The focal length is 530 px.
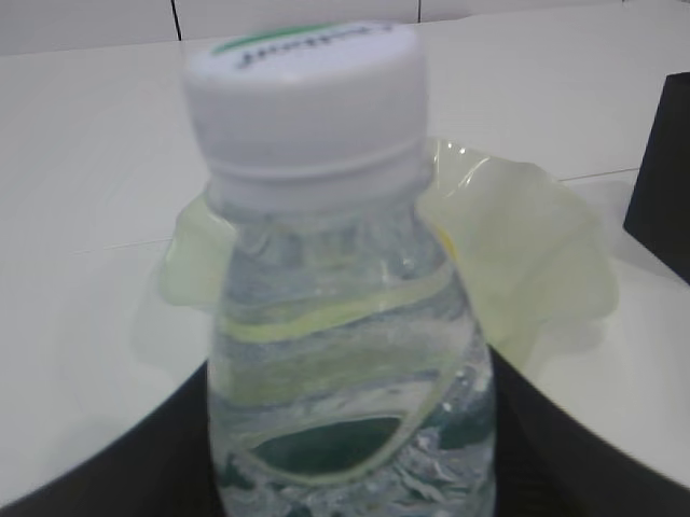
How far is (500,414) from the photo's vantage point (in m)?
0.091

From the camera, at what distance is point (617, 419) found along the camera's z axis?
0.768ft

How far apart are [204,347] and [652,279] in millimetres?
260

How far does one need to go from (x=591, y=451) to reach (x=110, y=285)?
1.013 ft

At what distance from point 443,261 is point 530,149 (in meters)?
0.201

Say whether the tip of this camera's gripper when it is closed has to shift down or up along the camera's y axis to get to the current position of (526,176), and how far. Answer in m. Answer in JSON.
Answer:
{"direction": "up", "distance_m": 0.069}

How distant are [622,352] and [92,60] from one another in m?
0.784

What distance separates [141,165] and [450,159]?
11.02 inches

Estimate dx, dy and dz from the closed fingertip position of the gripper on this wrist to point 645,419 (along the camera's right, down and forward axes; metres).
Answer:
(0.128, 0.046, 0.113)

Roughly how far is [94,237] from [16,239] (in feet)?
0.179

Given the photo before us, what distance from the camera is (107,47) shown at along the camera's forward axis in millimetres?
834

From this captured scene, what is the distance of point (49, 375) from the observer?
0.269 m

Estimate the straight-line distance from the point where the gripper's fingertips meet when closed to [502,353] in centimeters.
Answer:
15.0

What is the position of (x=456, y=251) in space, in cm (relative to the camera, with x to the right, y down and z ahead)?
(6.9, 0.7, 33.2)

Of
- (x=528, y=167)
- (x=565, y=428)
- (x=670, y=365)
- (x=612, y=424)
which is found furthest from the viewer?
(x=528, y=167)

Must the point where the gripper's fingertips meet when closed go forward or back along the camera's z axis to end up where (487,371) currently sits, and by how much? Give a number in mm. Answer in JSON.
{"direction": "back", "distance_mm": 18}

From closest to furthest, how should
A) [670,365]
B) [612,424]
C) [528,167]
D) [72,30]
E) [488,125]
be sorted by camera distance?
[612,424]
[670,365]
[528,167]
[488,125]
[72,30]

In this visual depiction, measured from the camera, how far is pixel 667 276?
31.6cm

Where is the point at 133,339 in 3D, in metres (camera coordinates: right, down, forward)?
(-0.115, 0.054, 0.288)

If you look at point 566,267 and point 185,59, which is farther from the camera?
point 185,59

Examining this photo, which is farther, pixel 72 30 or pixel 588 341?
pixel 72 30

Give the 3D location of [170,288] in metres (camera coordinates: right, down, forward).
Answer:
(-0.079, 0.022, 0.241)

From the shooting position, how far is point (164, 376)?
265mm

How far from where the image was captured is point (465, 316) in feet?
0.938

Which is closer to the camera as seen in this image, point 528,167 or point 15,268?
point 528,167

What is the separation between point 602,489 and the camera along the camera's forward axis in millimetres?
67

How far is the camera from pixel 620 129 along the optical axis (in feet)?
1.643
